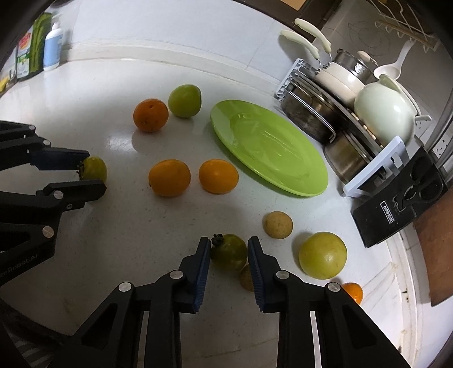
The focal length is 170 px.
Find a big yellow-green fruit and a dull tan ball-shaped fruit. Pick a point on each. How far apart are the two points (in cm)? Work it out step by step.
Big yellow-green fruit: at (323, 255), depth ≈ 14.1 cm
Dull tan ball-shaped fruit: at (278, 225), depth ≈ 16.8 cm
Offset in the image plane ≈ 4.8 cm
Depth offset = 16.8 − 14.1 = 2.7 cm
Distance = √(offset in the image plane² + depth offset²) = √(4.8² + 2.7²) = 5.5 cm
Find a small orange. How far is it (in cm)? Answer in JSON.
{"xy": [353, 291], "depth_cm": 13.3}
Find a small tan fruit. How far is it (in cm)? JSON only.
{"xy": [246, 279], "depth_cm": 13.1}
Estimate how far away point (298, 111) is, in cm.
39.6
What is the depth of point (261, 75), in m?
0.45
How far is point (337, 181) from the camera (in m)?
0.33
